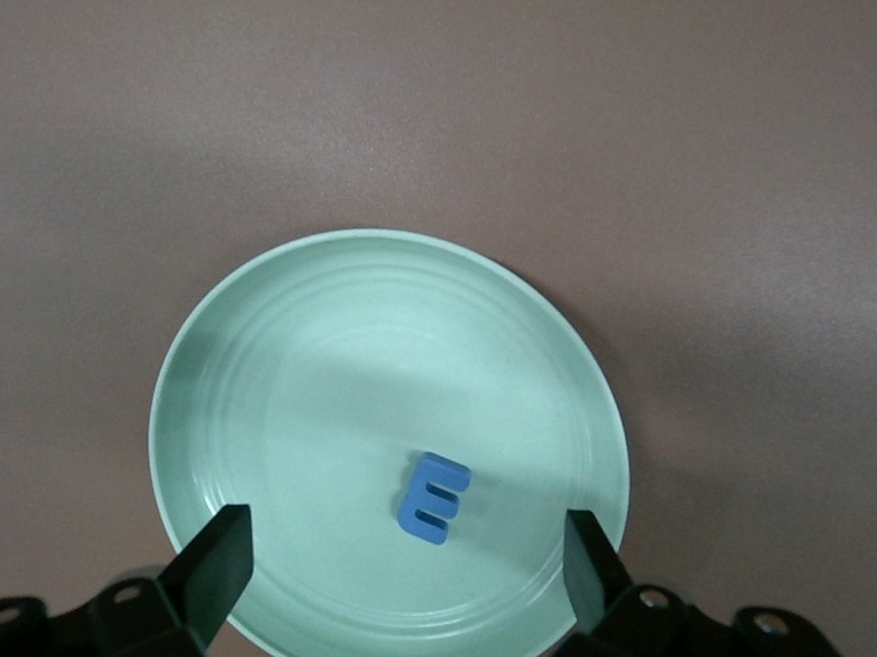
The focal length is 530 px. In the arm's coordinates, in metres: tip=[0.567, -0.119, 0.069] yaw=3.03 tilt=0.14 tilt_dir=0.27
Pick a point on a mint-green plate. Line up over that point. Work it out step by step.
Mint-green plate: at (354, 352)
Spot straight below the gripper: (438, 457)
Gap right in the image ≈ -0.037 m
Gap up in the image ≈ 0.045 m
Image right, in the arm's axes = (cos(yaw), sin(yaw)) = (cos(3.03), sin(3.03)) = (-0.994, 0.111)
Image up, in the arm's axes = (-sin(yaw), cos(yaw)) = (-0.111, -0.994)
Move = gap right × image right + gap up × image up = -0.037 × (-0.994, 0.111) + 0.045 × (-0.111, -0.994) = (0.032, -0.049) m
New position = tip + move = (0.567, -0.119) + (0.032, -0.049) = (0.599, -0.168) m
Distance to move = √(0.032² + (-0.049)²) = 0.059 m
Already lined up (within 0.02 m)? 0.059 ≥ 0.02, so no
